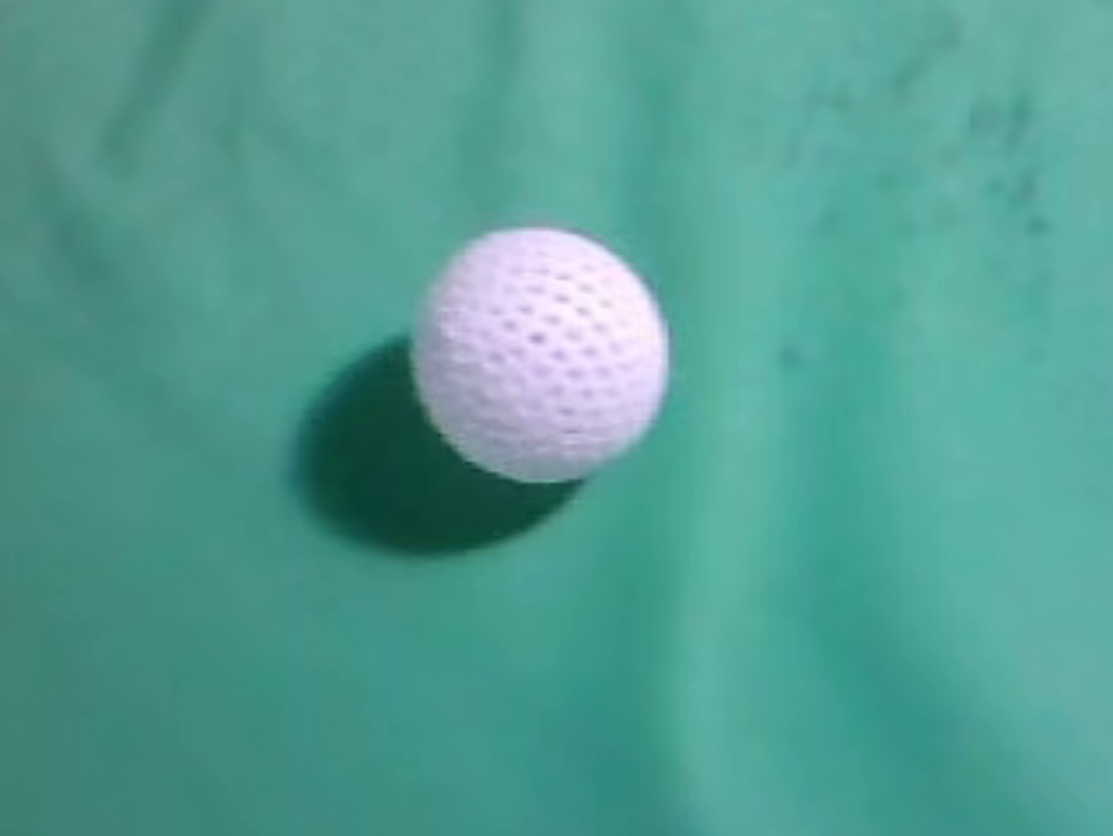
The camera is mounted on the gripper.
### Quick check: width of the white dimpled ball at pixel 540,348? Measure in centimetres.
3.8 cm

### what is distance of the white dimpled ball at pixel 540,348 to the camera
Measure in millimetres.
252 mm

